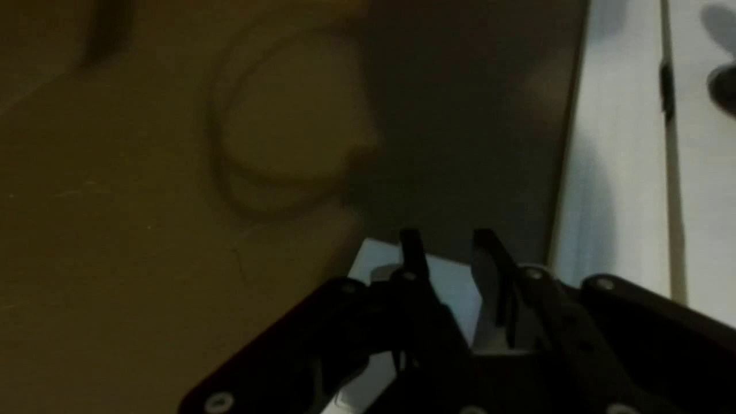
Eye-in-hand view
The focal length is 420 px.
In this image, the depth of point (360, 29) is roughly 16.0 inches.
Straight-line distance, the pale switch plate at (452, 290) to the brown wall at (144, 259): 7.4 inches.
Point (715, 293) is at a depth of 8.8 inches.
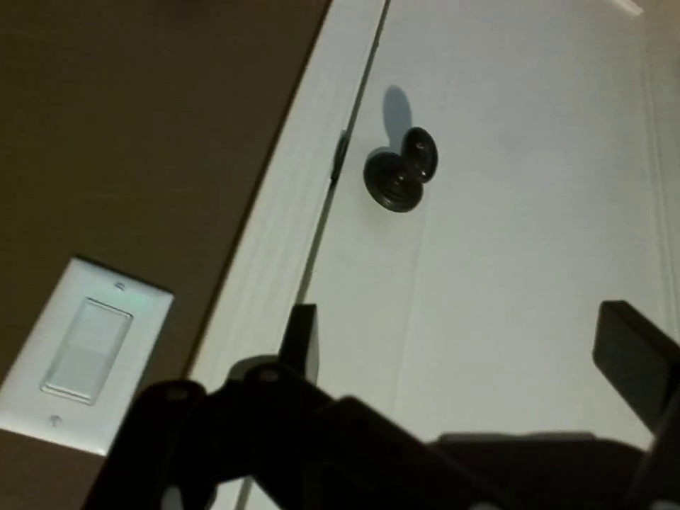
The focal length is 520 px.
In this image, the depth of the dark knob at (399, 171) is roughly 20.6 inches.
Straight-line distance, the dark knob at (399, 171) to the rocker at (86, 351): 12.7 inches.
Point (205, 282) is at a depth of 16.5 inches.
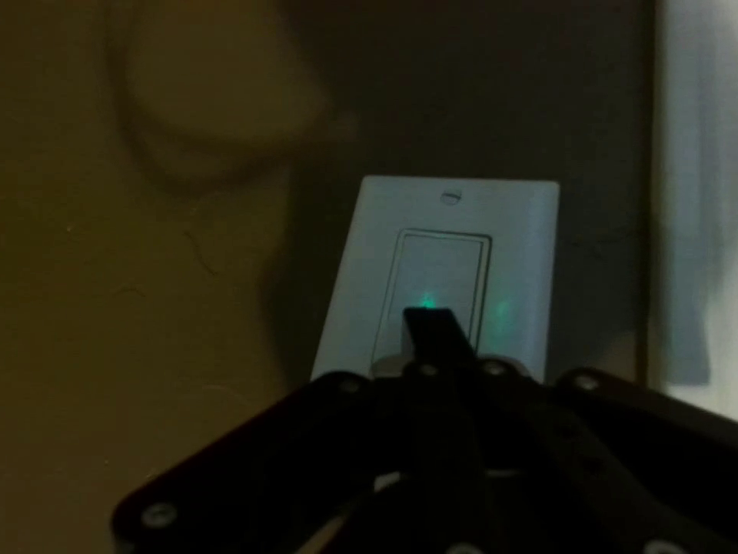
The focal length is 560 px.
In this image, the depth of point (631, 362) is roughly 7.1 inches.
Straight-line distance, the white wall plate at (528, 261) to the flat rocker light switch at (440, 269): 1.2 inches.
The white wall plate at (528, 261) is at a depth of 7.7 inches.
